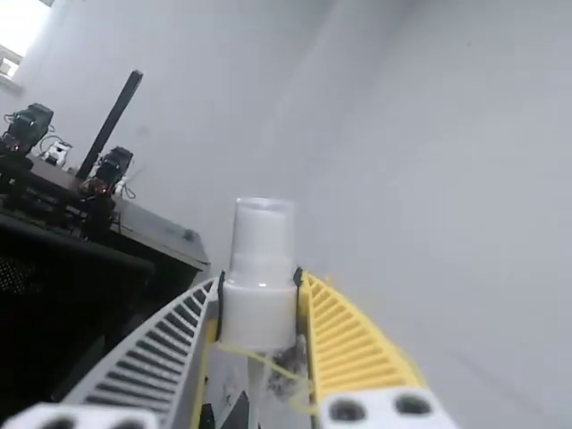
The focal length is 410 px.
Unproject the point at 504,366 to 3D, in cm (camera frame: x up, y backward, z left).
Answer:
(-28.0, -72.9, -41.1)

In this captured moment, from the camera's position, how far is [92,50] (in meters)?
2.025

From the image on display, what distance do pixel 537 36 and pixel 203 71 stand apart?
1.539 metres

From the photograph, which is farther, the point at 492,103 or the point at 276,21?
the point at 276,21

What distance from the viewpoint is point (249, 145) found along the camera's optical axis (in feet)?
7.277

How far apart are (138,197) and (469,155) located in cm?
160.1

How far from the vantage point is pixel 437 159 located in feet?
3.791

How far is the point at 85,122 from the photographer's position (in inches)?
80.40

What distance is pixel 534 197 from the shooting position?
860 mm

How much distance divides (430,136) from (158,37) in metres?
1.520

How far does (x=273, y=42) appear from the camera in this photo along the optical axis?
2.204m

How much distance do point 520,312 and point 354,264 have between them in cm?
49.4

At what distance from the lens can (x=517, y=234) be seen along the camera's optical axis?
2.761ft

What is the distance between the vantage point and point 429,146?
1210 millimetres

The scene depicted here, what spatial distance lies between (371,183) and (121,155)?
97.0 cm

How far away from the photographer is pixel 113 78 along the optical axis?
2.058m

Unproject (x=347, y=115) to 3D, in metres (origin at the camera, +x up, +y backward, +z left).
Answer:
(0.395, -1.705, -0.304)

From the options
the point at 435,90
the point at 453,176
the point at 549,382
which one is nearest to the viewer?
the point at 549,382

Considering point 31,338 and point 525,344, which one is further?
point 525,344

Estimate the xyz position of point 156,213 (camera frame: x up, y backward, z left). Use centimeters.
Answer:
(-1.6, -213.8, 61.9)

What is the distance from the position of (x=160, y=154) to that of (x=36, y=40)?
30.69 inches

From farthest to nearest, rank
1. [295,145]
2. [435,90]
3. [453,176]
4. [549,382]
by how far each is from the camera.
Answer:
[295,145]
[435,90]
[453,176]
[549,382]
